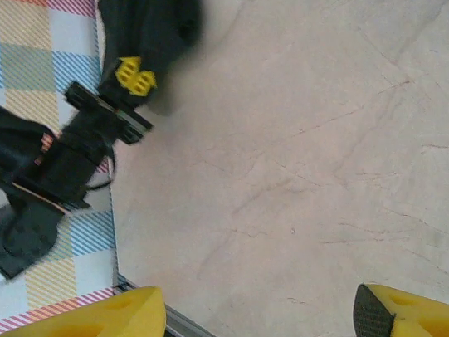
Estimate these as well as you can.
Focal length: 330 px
Straight-line distance, gripper fingertips to the black t-shirt at [150, 17]? -> 40.3 centimeters
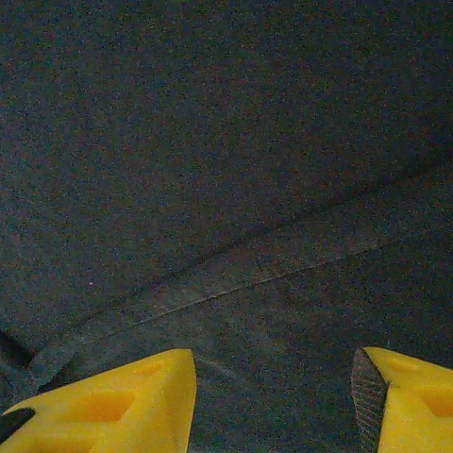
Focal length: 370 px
Straight-line distance, gripper fingertips to the flat stitched hem at [282, 257]? -> 9.5 centimeters
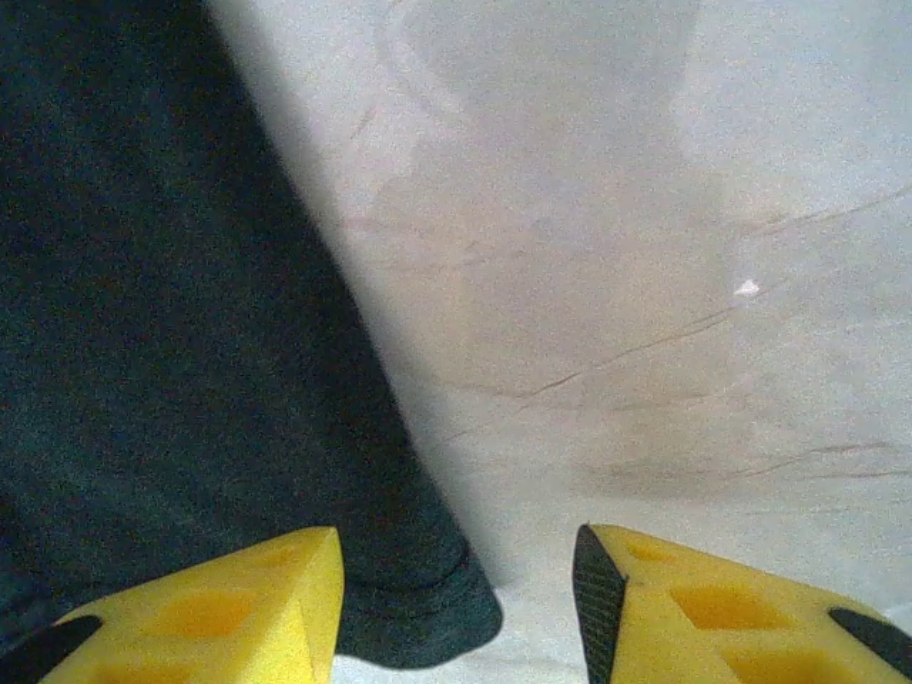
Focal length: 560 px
Straight-line distance, gripper fingertips to the fabric at [143, 285]? -> 7.5 centimeters
